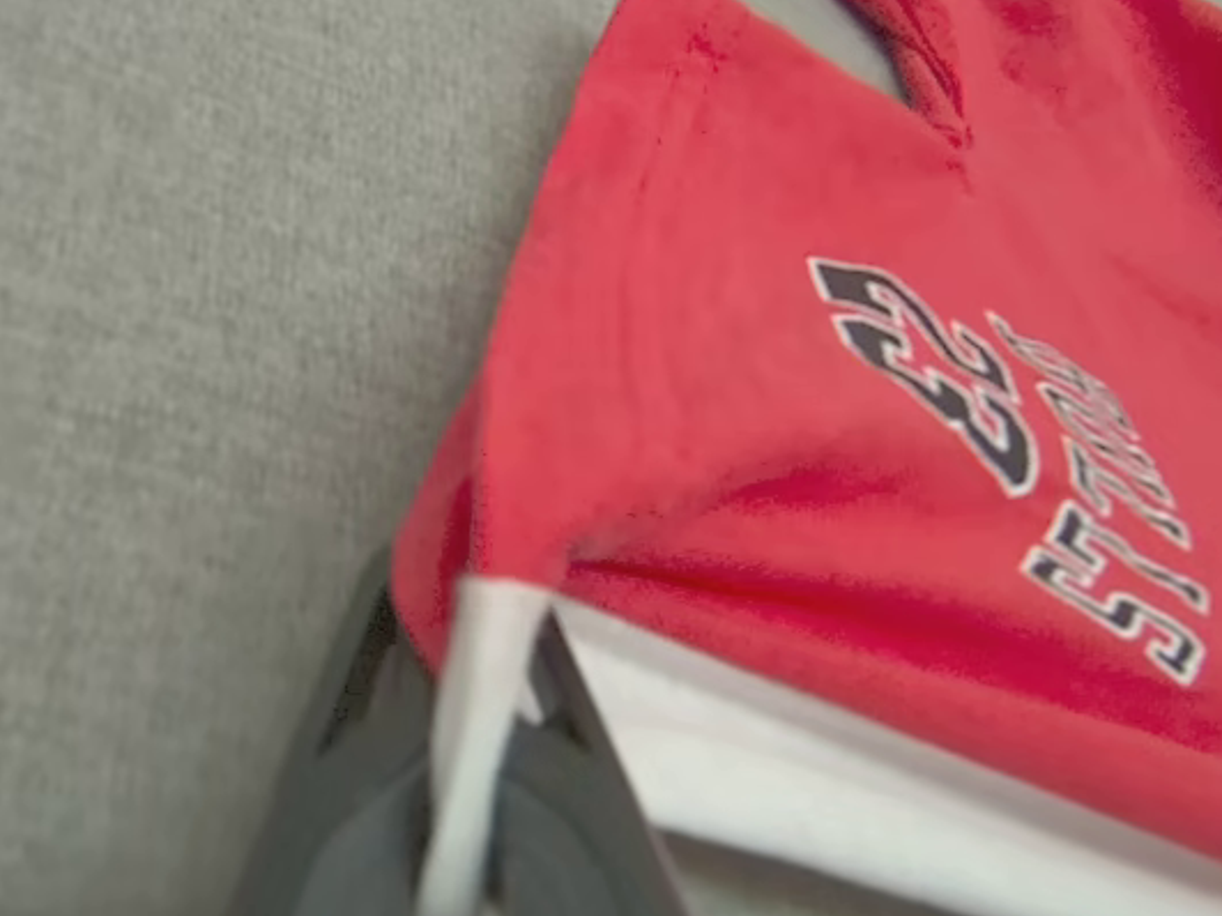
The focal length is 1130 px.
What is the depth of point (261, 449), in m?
0.116
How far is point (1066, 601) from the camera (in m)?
0.155
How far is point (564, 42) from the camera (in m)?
0.184
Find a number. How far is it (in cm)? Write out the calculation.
Pixel: (1016, 468)
Edge pixels: (825, 259), (1039, 454)
Size in the image = √((1039 − 825)² + (454 − 259)²) = 290 px
Actual size ≈ 4.5 cm
Distance from the camera = focal length × actual size ÷ size in the image = 1130 × 4.5 ÷ 290 = 17.5 cm
